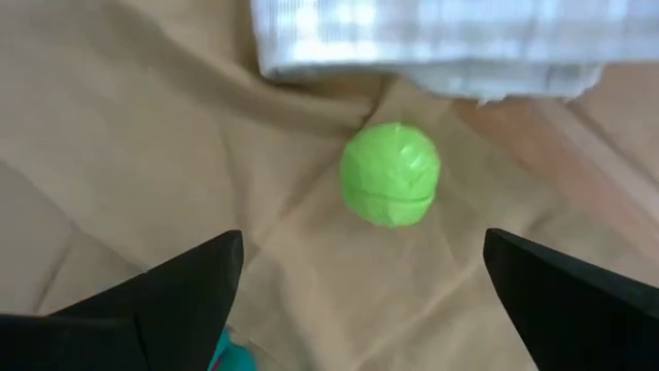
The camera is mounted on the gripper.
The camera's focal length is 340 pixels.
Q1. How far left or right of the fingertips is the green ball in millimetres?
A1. 14 to the right

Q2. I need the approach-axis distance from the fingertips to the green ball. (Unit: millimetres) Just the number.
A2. 49

